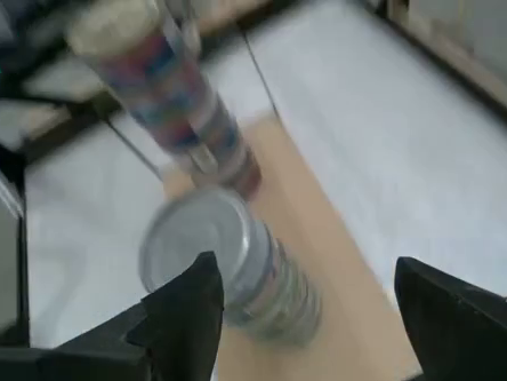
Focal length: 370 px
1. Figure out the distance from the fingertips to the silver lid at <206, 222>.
Looks like 5.6 inches.
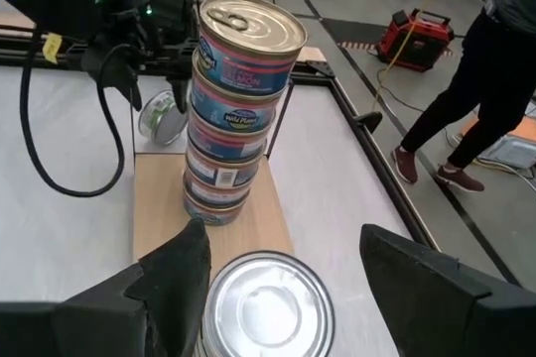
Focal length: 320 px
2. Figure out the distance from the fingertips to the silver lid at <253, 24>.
Looks like 8.1 inches.
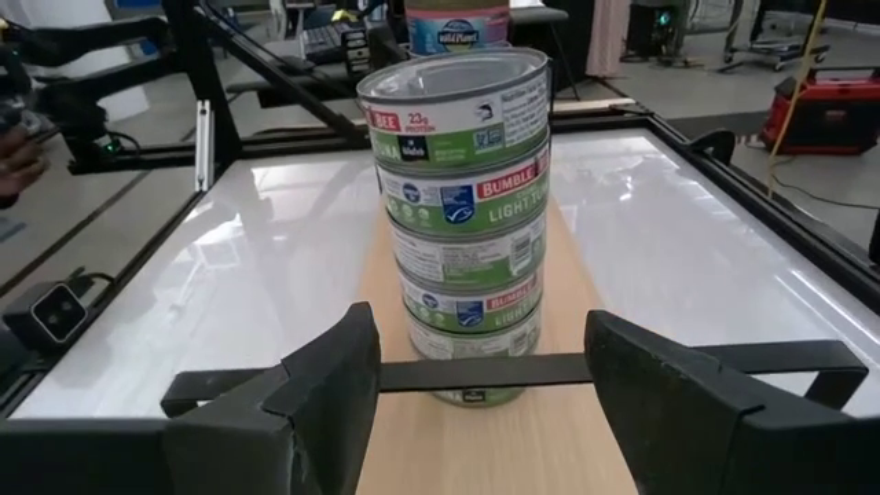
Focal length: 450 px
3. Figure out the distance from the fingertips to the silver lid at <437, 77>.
Looks like 5.7 inches.
